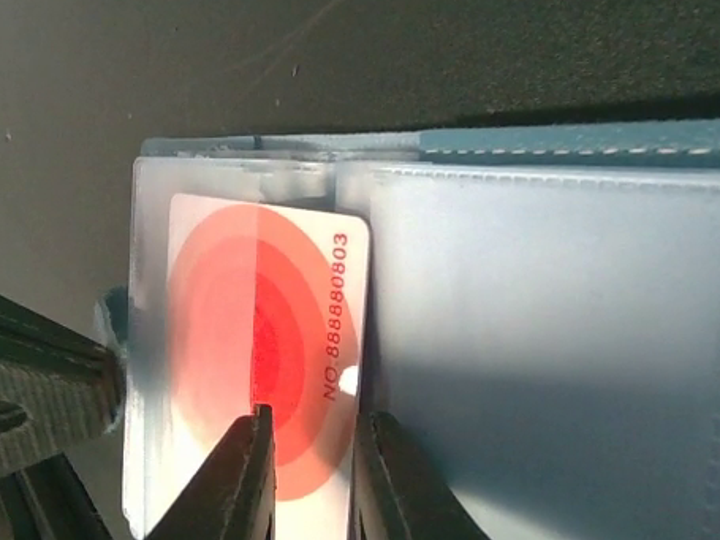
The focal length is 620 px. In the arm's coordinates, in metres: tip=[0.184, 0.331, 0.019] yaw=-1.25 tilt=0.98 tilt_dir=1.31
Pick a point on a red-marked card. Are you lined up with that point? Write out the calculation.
Red-marked card: pixel (266, 281)
Where the gripper would land, going straight down: (333, 442)
Gap right in the picture: about -0.015 m
Gap up in the picture: about 0.025 m
Picture right, in the arm's axes = (cos(yaw), sin(yaw)) = (cos(-1.25), sin(-1.25)) = (0.315, -0.949)
Picture up, in the arm's axes = (-sin(yaw), cos(yaw)) = (0.949, 0.315)
Move = gap right * picture right + gap up * picture up = -0.015 * (0.315, -0.949) + 0.025 * (0.949, 0.315) = (0.019, 0.022) m
New position = tip + move = (0.184, 0.331) + (0.019, 0.022) = (0.203, 0.353) m
Distance to move = sqrt(0.019^2 + 0.022^2) = 0.029 m
Lined up (within 0.02 m)? 0.029 >= 0.02, so no
